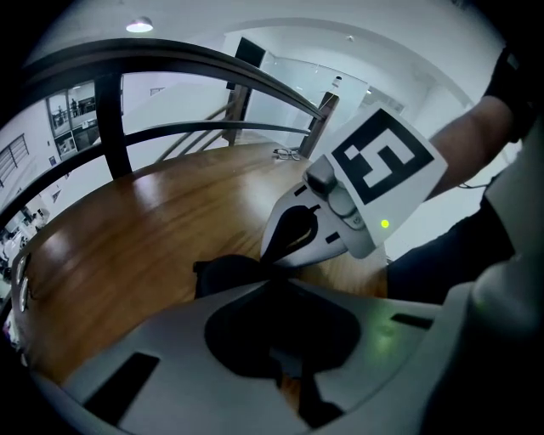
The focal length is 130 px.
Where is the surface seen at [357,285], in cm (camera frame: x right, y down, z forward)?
(15.6, 13.2, 20.4)

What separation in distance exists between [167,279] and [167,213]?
10.1cm

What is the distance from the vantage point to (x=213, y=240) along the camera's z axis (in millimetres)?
169

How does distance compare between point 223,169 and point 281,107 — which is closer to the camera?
point 223,169

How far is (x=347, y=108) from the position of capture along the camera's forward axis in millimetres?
2179

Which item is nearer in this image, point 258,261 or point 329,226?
point 329,226

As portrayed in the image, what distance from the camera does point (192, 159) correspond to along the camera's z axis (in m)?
0.28

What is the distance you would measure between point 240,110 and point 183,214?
92.18 inches

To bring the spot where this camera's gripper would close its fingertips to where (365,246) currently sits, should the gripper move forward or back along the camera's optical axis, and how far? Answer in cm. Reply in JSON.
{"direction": "back", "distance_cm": 2.0}

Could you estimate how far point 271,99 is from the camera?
8.947 feet

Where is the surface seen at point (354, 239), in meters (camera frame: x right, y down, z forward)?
(0.065, 0.019, 0.097)

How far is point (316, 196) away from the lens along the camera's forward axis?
124mm

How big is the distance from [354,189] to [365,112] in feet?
0.19

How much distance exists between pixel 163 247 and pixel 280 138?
13.024ft

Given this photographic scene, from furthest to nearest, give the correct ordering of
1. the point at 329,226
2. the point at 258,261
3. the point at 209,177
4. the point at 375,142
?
the point at 209,177 > the point at 258,261 > the point at 329,226 > the point at 375,142

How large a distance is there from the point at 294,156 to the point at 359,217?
1.699ft

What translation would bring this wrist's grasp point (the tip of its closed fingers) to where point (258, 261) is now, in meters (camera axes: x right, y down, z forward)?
(-0.031, 0.010, 0.065)

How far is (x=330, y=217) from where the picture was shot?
112mm

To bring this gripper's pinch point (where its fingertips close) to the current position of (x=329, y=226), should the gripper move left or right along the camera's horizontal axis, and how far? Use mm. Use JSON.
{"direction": "right", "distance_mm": 42}

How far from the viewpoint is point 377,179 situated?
2.46 inches

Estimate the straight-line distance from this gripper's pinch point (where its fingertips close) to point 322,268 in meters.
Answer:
0.13

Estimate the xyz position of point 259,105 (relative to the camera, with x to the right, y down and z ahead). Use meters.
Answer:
(-0.432, -3.087, 2.918)

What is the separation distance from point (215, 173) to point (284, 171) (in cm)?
22.0

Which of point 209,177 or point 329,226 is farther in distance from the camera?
point 209,177

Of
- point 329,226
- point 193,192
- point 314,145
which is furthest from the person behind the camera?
point 314,145

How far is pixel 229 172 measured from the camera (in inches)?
11.69

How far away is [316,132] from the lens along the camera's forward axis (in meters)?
1.23
